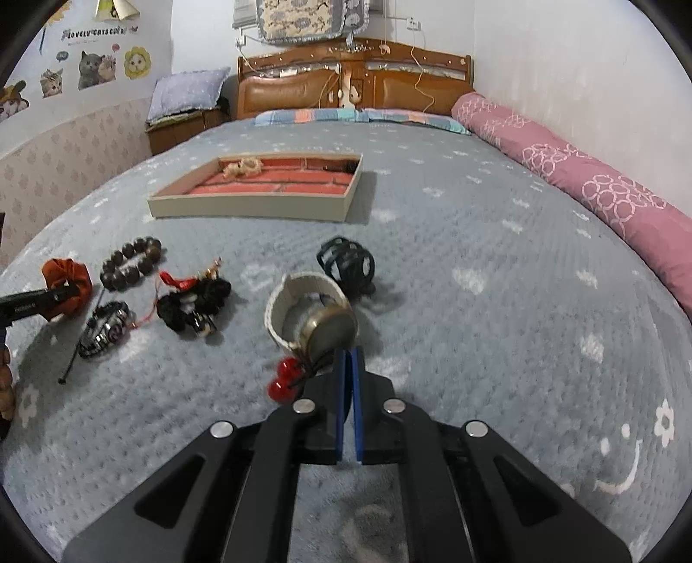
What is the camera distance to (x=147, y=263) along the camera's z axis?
23.5 cm

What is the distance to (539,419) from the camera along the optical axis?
11.8cm

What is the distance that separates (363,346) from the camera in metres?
0.18

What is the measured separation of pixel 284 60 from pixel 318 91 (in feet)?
1.45

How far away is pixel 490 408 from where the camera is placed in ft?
0.43

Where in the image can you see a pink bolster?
(584, 173)

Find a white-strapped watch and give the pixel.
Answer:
[311, 312]

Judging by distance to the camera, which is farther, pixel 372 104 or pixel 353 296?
pixel 372 104

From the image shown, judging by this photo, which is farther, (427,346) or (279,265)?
(279,265)

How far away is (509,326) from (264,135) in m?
1.12

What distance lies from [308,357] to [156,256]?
23.3 centimetres

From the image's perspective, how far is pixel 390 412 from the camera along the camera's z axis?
0.07 meters

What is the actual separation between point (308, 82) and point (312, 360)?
2.00 m

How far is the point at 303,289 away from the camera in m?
0.21

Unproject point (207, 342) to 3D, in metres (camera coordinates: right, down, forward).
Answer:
(-0.104, 0.043, 0.175)

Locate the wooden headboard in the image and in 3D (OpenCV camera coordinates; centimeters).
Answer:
(354,82), at (5.4, -141.4, 148.3)

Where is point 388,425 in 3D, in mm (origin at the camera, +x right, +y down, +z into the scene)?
(13, 43, 72)

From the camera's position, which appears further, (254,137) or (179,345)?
(254,137)

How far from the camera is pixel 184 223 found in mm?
326

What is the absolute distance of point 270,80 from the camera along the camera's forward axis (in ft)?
4.89
